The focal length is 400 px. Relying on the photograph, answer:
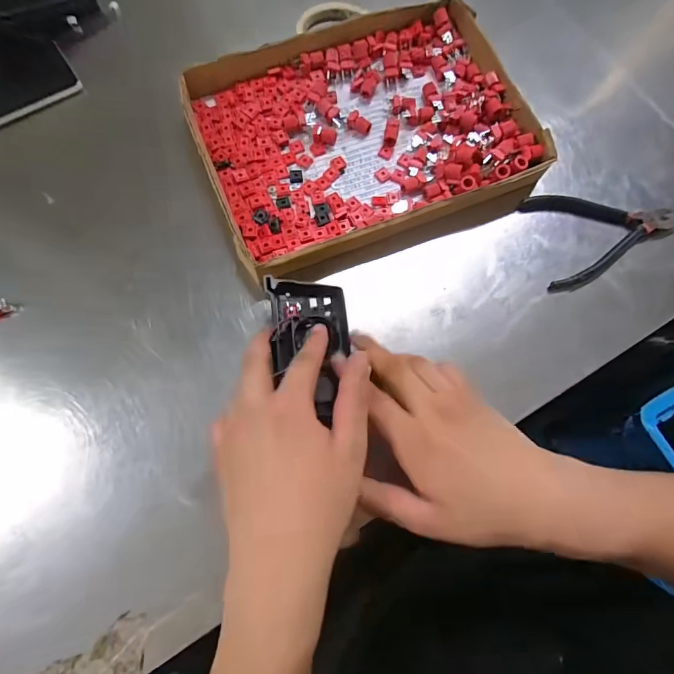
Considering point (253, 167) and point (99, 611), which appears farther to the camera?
point (253, 167)

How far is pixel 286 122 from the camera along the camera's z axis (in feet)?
1.337

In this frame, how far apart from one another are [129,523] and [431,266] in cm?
33.6

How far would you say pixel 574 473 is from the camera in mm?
271

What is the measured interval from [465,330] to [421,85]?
27.6cm

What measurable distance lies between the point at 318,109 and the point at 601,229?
0.310 meters

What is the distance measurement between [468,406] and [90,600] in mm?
312

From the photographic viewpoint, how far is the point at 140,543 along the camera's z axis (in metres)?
0.314

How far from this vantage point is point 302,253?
355 mm

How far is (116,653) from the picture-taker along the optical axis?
0.966 ft

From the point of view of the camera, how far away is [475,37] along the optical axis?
1.398 feet

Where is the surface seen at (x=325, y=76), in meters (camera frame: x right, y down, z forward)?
(-0.012, -0.276, 0.420)

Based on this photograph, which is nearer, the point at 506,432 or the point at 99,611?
the point at 506,432

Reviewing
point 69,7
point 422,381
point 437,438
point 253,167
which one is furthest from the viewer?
point 69,7

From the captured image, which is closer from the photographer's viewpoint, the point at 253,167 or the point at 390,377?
the point at 390,377

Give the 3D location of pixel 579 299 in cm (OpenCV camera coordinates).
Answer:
(23.2, -3.6, 38.0)

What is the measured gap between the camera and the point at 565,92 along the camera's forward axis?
18.38 inches

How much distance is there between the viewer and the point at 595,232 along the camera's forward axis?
1.291ft

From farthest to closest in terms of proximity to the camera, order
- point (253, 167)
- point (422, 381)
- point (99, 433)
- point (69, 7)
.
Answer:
point (69, 7) → point (253, 167) → point (99, 433) → point (422, 381)

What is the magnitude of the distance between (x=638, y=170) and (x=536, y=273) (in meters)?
0.171

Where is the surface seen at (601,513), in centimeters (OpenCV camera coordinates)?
(17.4, 11.6, 26.3)

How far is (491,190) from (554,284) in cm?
10.6

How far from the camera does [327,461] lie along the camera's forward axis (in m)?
0.237
